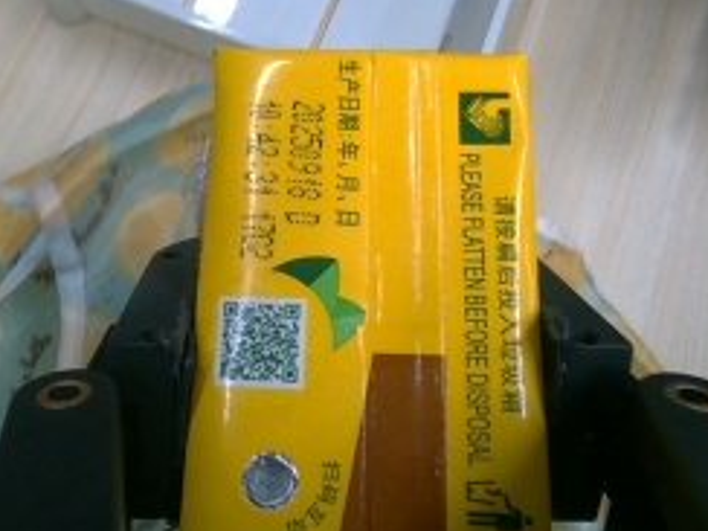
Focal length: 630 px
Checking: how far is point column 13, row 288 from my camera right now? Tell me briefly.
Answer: Approximately 19.4 centimeters.
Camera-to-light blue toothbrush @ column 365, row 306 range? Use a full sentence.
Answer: I'd need a view that shows the light blue toothbrush, and this one doesn't.
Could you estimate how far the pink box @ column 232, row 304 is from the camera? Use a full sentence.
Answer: This image doesn't seem to have a pink box in it.
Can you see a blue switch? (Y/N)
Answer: N.
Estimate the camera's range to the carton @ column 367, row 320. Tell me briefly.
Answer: It's about 7.8 centimeters away.
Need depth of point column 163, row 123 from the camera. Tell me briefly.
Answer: Maybe 18.7 centimeters.
